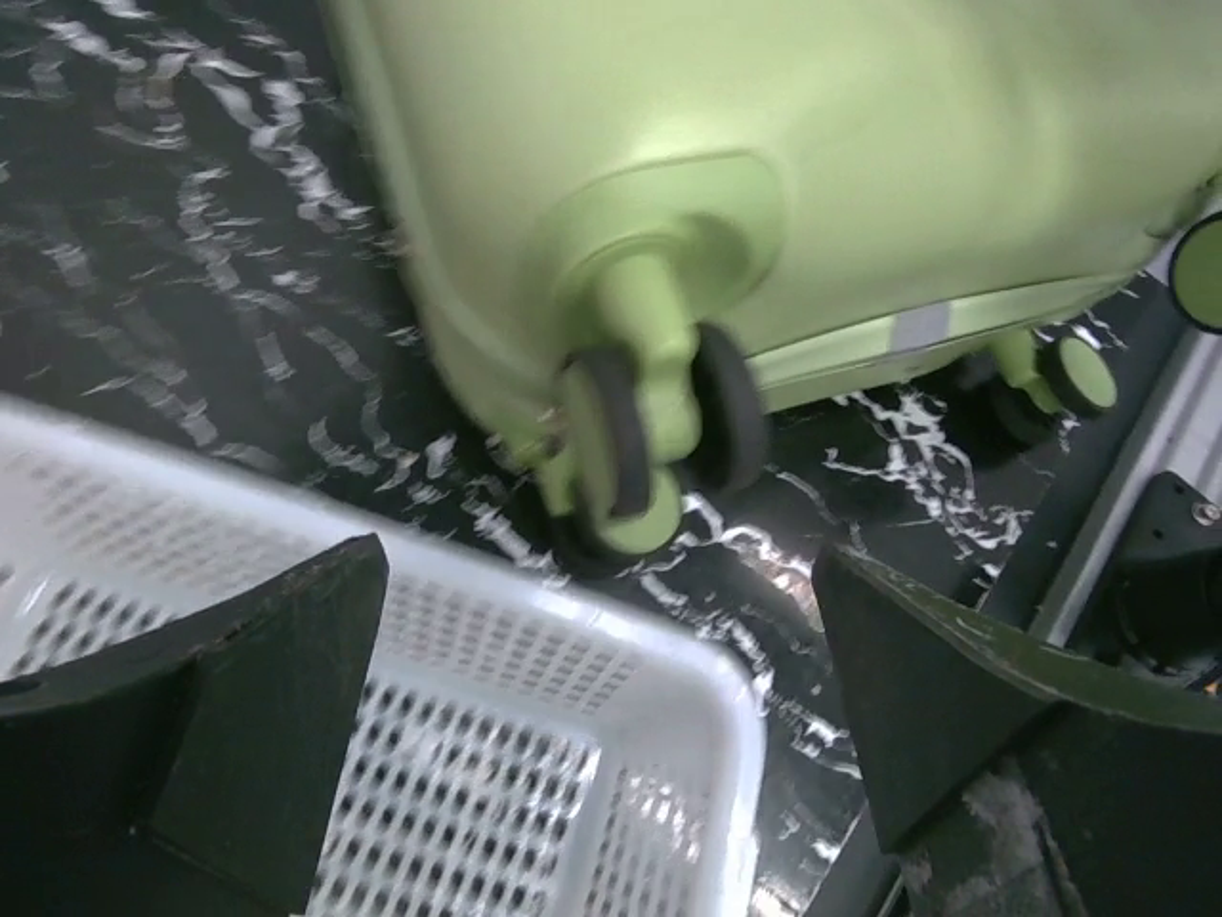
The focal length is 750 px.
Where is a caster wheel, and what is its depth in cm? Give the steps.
Location: (728, 459)
Endpoints: (725, 492), (734, 342)
Span in pixels = √((734 - 725)² + (492 - 342)²) = 150 px
Physical span ≈ 4.6 cm
Distance = focal length × physical span / span in pixels = 750 × 4.6 / 150 = 23.0 cm
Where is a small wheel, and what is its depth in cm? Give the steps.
Location: (1072, 363)
Endpoints: (1055, 342), (1103, 411)
Span in pixels = √((1103 - 1055)² + (411 - 342)²) = 84 px
Physical span ≈ 4.8 cm
Distance = focal length × physical span / span in pixels = 750 × 4.8 / 84 = 42.9 cm
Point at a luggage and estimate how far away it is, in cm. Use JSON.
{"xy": [694, 218], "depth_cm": 21.1}
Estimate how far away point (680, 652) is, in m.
0.279
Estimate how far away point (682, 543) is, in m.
0.406
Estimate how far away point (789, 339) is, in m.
0.289
